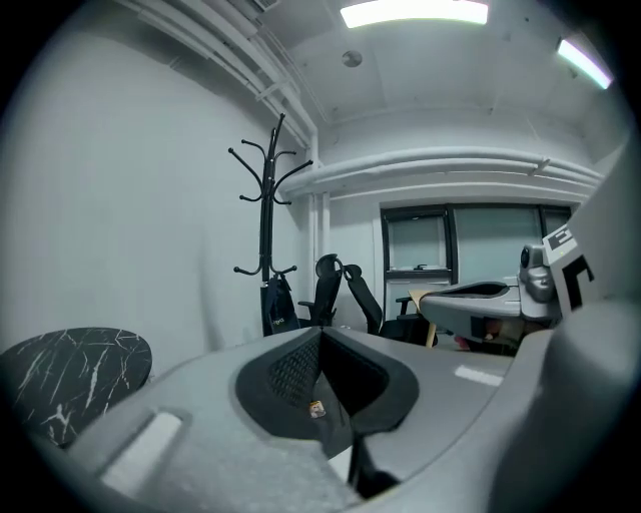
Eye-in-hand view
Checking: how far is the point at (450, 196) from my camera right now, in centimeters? 142 cm
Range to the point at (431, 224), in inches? 70 in
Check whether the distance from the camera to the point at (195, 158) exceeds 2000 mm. no
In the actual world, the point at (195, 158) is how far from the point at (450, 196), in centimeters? 260 cm
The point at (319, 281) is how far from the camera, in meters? 0.98 m
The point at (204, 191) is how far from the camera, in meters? 0.96 m
